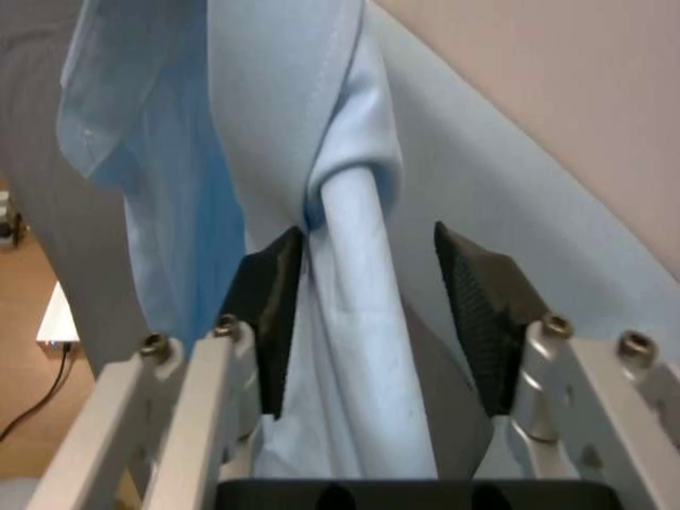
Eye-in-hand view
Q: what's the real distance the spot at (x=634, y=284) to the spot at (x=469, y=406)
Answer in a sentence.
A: My estimate is 36.4 cm.
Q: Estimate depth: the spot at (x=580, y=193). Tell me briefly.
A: Close to 59.3 cm.
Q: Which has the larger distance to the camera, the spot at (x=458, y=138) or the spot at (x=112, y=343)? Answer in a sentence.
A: My answer is the spot at (x=458, y=138).
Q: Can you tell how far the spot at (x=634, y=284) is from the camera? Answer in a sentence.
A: The depth is 55.0 cm.
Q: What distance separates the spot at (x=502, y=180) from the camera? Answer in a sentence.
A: It's about 63.7 cm away.
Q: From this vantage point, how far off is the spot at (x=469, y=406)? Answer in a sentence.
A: That's 77.3 cm.
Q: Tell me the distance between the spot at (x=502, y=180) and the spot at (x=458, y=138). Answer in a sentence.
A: My estimate is 10.3 cm.
